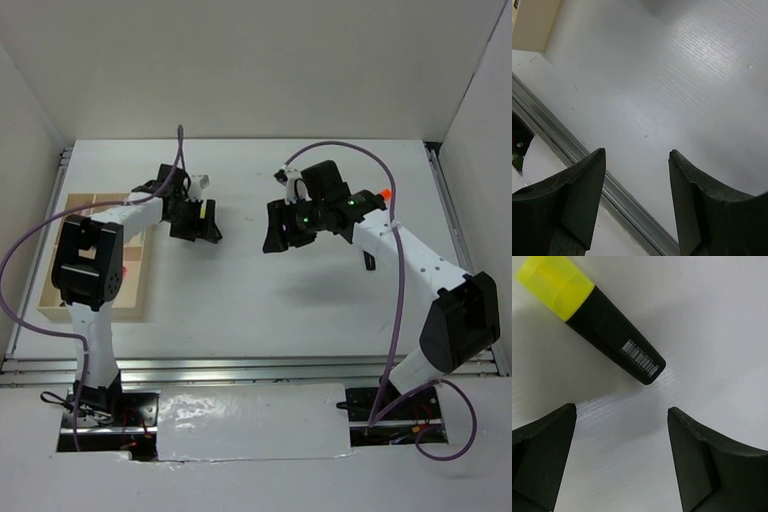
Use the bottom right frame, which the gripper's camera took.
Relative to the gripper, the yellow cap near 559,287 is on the left.
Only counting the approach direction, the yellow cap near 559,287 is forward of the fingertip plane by 0.027 m.
